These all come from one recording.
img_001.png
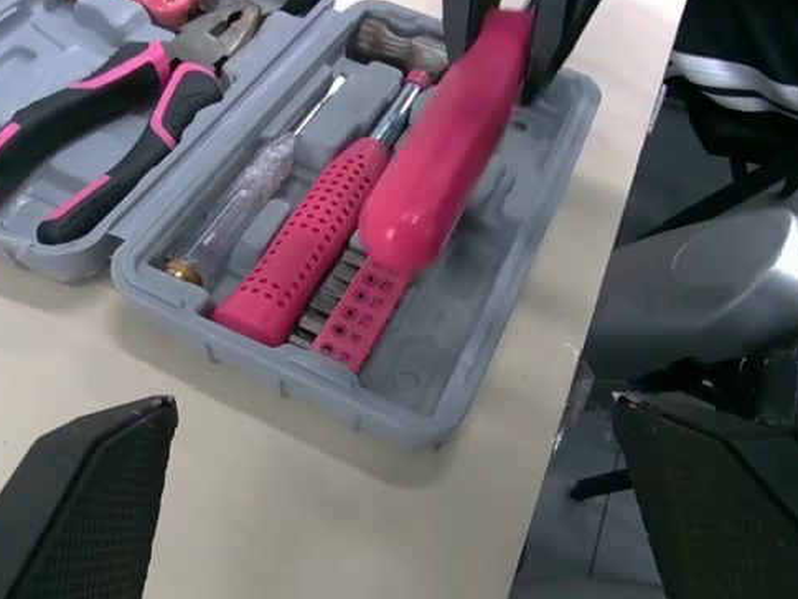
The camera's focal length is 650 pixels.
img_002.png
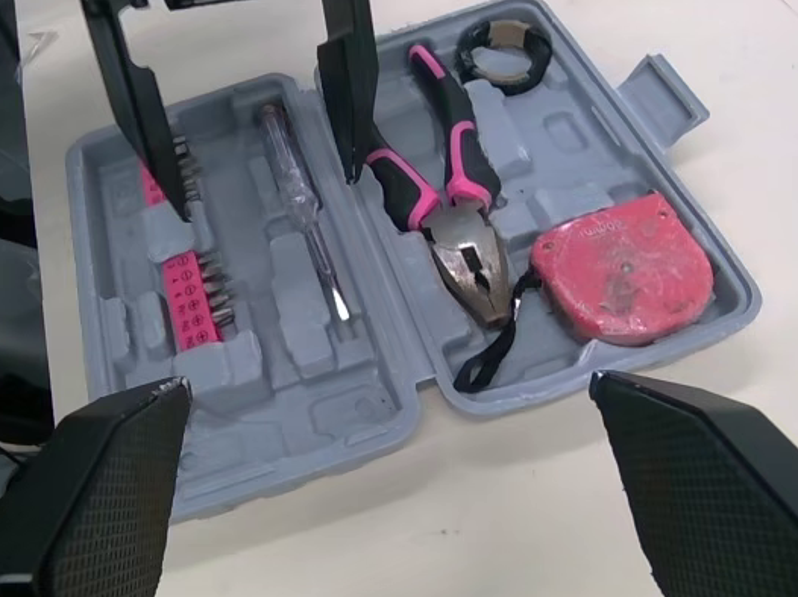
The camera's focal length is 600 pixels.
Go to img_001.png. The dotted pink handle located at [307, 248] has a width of 0.022 m.
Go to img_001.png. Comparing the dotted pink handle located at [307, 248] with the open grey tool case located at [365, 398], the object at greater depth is the dotted pink handle.
